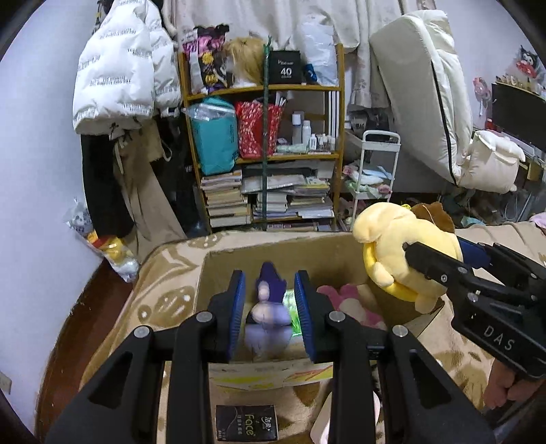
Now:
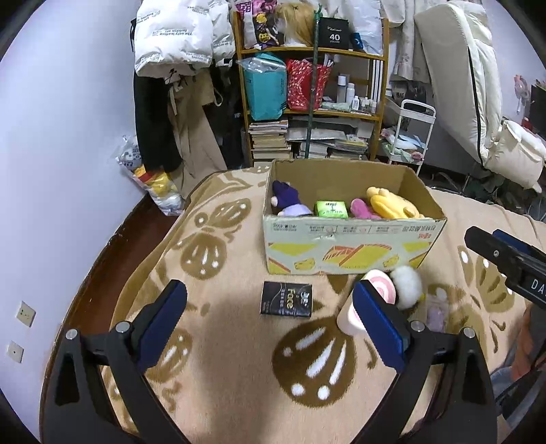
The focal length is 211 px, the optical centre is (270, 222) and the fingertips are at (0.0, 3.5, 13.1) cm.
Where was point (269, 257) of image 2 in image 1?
[216, 384]
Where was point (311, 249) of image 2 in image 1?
[265, 378]
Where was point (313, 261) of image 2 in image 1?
[271, 384]
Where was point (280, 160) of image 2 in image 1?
[214, 252]
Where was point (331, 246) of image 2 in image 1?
[290, 373]
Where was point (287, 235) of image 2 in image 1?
[230, 374]
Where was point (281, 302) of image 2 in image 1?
[239, 429]
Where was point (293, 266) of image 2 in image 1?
[248, 387]
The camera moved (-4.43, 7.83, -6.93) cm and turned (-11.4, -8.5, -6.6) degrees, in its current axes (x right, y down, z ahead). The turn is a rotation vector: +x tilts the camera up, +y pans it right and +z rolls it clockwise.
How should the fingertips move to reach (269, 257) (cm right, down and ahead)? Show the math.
Same point in image 1: (216, 384)
Lens distortion: too large to triangulate
Depth ≈ 26.9 cm
Right of the camera = (x - centre x) · depth / focal length = (269 - 270) · 26.9 / 211 = -0.1 cm
Down from the camera = (y - centre y) · depth / focal length = (257 - 222) · 26.9 / 211 = 4.5 cm
From the fingertips = (right, down, depth) - fingertips = (-0.1, 4.5, 26.9) - (0.0, 3.5, 13.1) = (-0.1, 1.0, 13.8) cm
Is that point where the fingertips would close? no
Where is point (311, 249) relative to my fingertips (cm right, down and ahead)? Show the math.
Same point in image 1: (265, 378)
Lens distortion: too large to triangulate
Depth ≈ 24.9 cm
Right of the camera ≈ 5.0 cm
Down from the camera ≈ 3.2 cm
From the fingertips = (right, down, depth) - fingertips = (5.0, 3.2, 24.9) - (0.0, 3.5, 13.1) = (5.0, -0.3, 11.8) cm
Is that point where the fingertips would close? no
